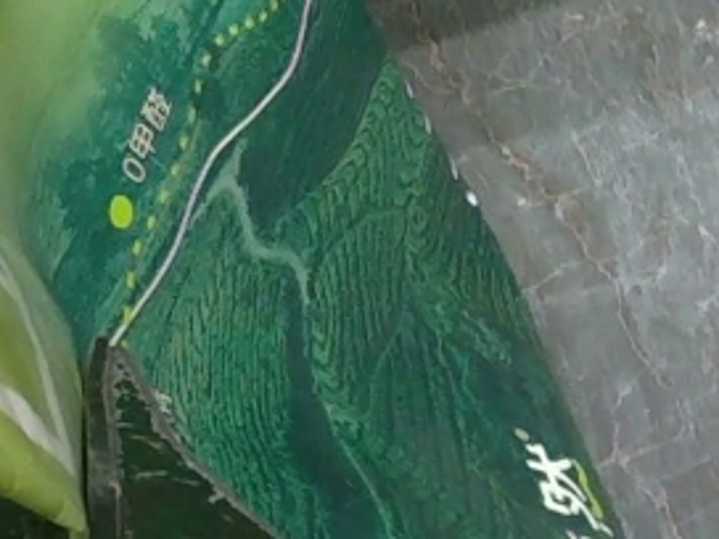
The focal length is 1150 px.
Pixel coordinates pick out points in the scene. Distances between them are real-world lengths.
Question: Between pixel x=99, y=188 and pixel x=233, y=455, how far is it? Round it.
Answer: around 4 cm

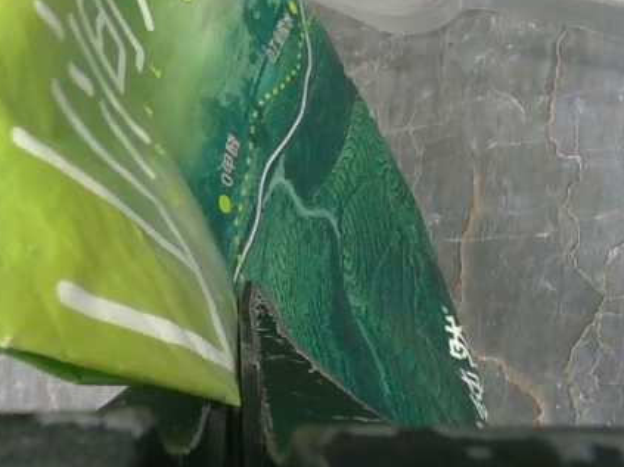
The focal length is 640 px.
Question: Between pixel x=89, y=55 and pixel x=251, y=427, how far is it? Round it.
Answer: around 6 cm

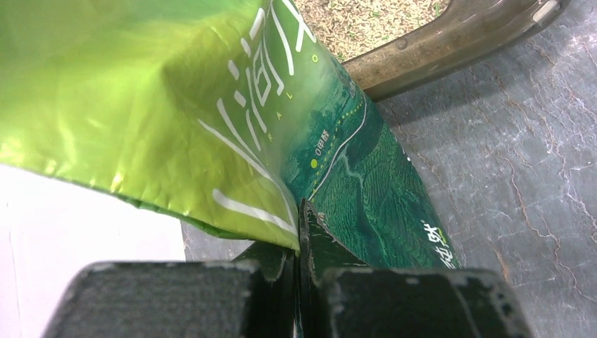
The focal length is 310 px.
Question: Between pixel x=458, y=203 and pixel x=126, y=99, how far is it? Round it.
Answer: around 28 cm

